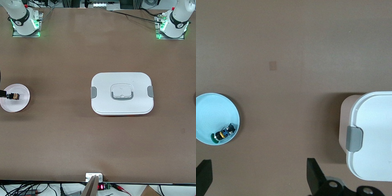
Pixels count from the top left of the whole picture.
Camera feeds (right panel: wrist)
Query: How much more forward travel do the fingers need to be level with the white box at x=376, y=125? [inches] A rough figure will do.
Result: Close to 9 in.
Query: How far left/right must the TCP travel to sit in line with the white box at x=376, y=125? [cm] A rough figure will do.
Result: 27 cm to the right, roughly.
